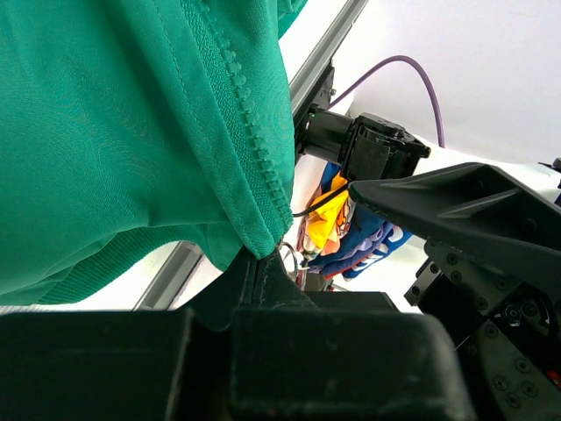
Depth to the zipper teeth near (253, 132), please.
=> 10.3 cm.
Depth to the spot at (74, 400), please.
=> 2.9 cm.
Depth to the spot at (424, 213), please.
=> 14.5 cm.
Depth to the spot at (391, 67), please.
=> 68.1 cm.
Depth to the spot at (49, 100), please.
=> 9.4 cm.
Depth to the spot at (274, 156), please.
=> 11.4 cm.
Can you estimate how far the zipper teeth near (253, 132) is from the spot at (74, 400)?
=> 8.5 cm.
